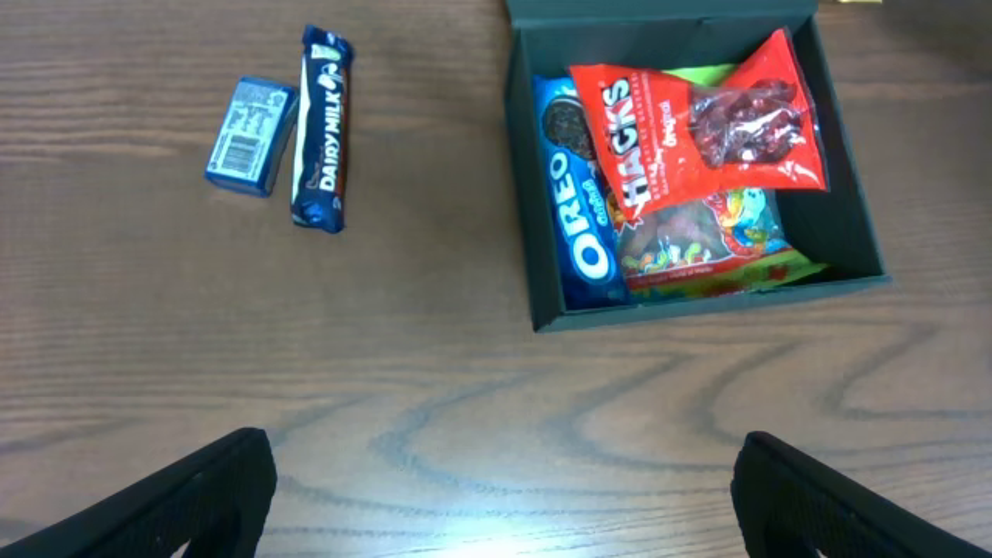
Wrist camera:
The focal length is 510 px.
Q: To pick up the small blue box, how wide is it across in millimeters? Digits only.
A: 41
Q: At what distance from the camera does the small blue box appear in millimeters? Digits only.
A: 337
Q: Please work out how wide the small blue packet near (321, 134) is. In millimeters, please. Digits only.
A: 32
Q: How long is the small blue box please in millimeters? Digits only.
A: 79
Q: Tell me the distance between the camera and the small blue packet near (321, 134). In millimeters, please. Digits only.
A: 338
